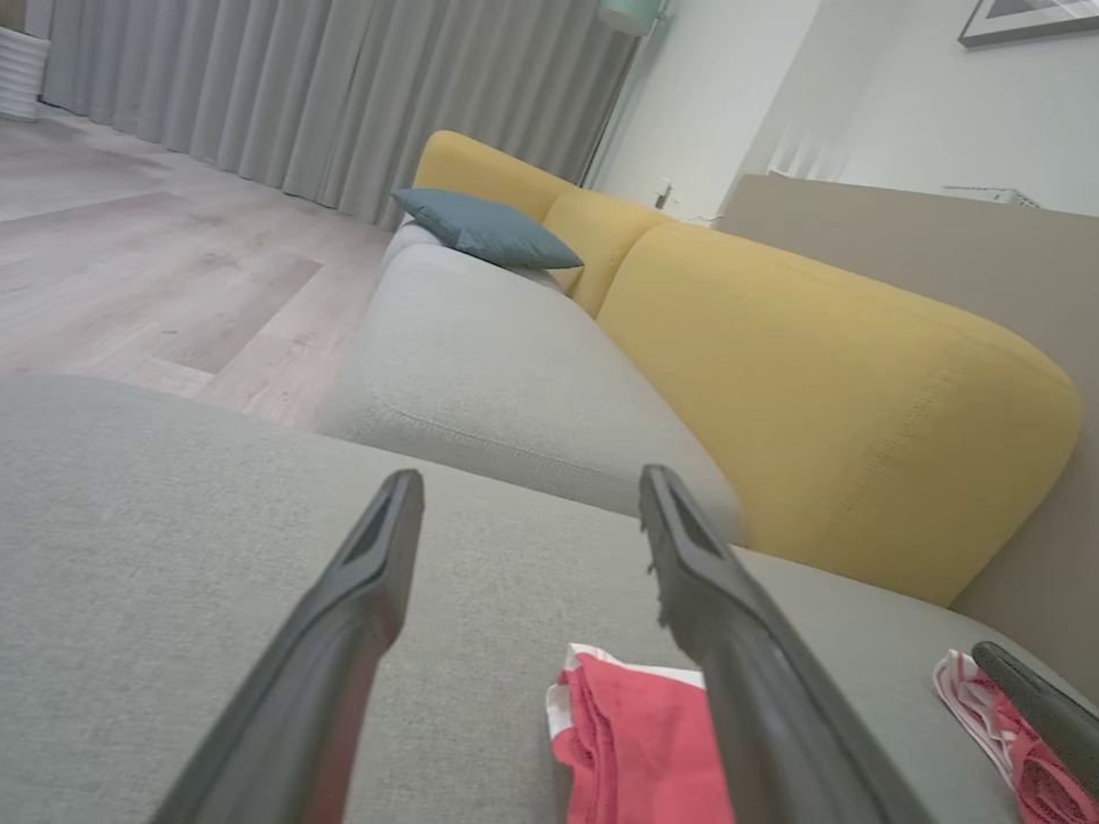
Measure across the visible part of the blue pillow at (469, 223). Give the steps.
Actual size ~ 65.2 cm
Edges: (391, 194), (581, 265)
Apparent size = sqrt((581 - 391)**2 + (265 - 194)**2) = 203 px
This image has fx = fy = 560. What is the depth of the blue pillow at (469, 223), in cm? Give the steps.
Distance = focal length * actual size / apparent size = 560 * 65.2 / 203 = 179.9 cm
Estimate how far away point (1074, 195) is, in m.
1.062
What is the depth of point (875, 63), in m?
1.676
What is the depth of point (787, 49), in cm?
170.0
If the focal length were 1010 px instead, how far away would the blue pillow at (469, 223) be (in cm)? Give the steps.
Distance = focal length * actual size / apparent size = 1010 * 65.2 / 203 = 324.4 cm
